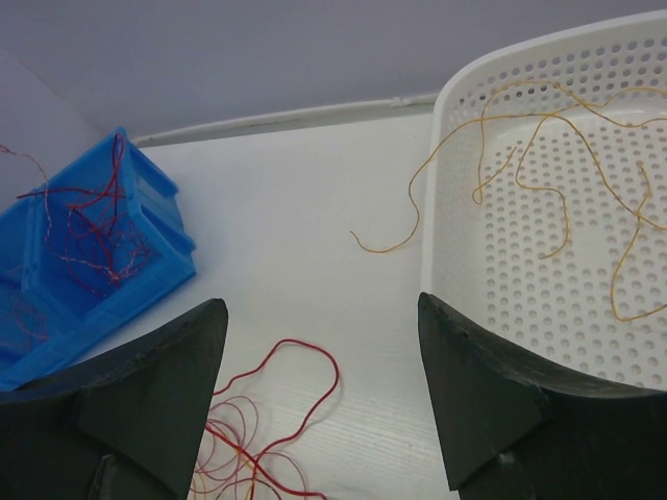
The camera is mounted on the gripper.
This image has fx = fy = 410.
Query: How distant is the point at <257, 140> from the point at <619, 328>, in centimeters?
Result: 51.0 cm
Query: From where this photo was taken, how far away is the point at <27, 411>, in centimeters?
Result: 5.4 cm
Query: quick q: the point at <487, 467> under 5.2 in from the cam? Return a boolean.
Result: true
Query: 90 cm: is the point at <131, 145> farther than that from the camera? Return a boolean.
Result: false
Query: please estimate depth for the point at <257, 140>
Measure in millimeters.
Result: 621 mm
